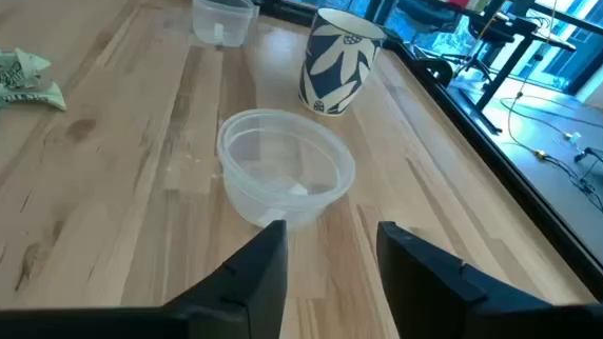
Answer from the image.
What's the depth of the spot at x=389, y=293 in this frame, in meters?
I'd estimate 0.093 meters.

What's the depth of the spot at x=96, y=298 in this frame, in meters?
I'd estimate 0.186 meters.

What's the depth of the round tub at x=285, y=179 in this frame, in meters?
I'd estimate 0.314 meters.

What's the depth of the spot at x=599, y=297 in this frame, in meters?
I'd estimate 0.321 meters.

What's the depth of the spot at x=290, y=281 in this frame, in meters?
I'd estimate 0.234 meters.

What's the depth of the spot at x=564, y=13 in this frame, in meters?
I'd estimate 3.047 meters.

